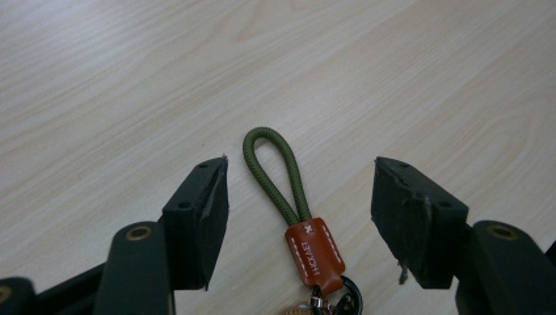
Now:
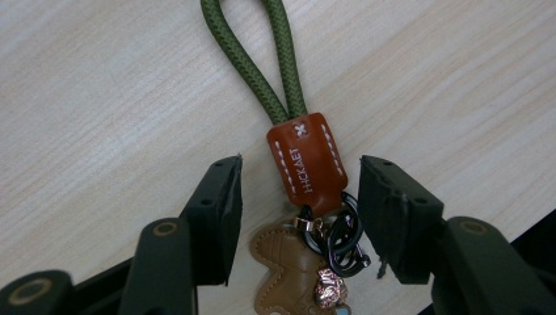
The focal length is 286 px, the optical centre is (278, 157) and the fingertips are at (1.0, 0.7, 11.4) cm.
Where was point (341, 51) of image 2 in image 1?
[331, 178]
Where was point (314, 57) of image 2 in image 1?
[313, 182]
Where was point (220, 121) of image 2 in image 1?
[251, 225]
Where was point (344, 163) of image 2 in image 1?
[341, 253]
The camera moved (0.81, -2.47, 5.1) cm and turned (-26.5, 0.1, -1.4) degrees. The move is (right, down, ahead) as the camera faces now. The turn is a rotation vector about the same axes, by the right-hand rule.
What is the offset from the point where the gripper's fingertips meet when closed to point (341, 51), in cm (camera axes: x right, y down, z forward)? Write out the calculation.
In image 1: (331, 178)
Lens distortion: small
Without the rotation = (331, 178) rotated by (26.5, -0.1, 1.4) degrees = (336, 41)
Disparity in y = 41 − 51 = -10 px
Pixels from centre = 41 − 157 = -116 px
Depth = (focal length × move down − pixels from centre × move ahead) / disparity = (286 × (-2.47) − (-116) × 5.1) / (-10) = (-706.42 − (-591.6)) / (-10) = -114.82 / (-10) = 11.5 cm
Right of the camera = (x − centre x) × depth / focal length = (341 − 278) × 11.5 / 286 = 2.5 cm
Down from the camera = (y − centre y) × depth / focal length = (51 − 157) × 11.5 / 286 = -4.3 cm
From the fingertips = (right, down, depth) − fingertips = (2.5, -4.3, 11.5) − (1.0, 0.7, 11.4) = (1.5, -5.0, 0.1) cm
If I closed now, would that point be between the fingertips? no
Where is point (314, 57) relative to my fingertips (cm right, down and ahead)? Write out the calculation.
In image 1: (313, 182)
Lens distortion: small
Without the rotation = (313, 182) rotated by (26.5, -0.1, 1.4) degrees = (316, 45)
Disparity in y = 45 − 57 = -12 px
Pixels from centre = 45 − 157 = -112 px
Depth = (focal length × move down − pixels from centre × move ahead) / disparity = (286 × (-2.47) − (-112) × 5.1) / (-12) = (-706.42 − (-571.2)) / (-12) = -135.22 / (-12) = 11.3 cm
Right of the camera = (x − centre x) × depth / focal length = (314 − 278) × 11.3 / 286 = 1.4 cm
Down from the camera = (y − centre y) × depth / focal length = (57 − 157) × 11.3 / 286 = -4.0 cm
From the fingertips = (right, down, depth) − fingertips = (1.4, -4.0, 11.3) − (1.0, 0.7, 11.4) = (0.4, -4.7, -0.1) cm
If I closed now, would that point be between the fingertips? no
